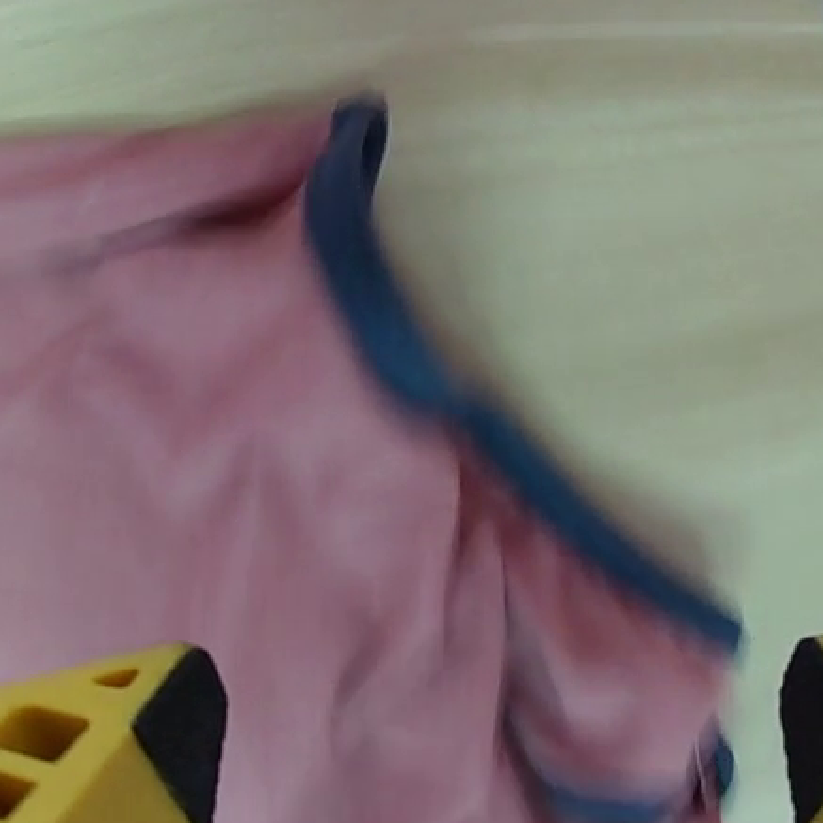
Q: Please estimate the fingertips' distance from the fabric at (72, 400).
A: 19.0 centimetres
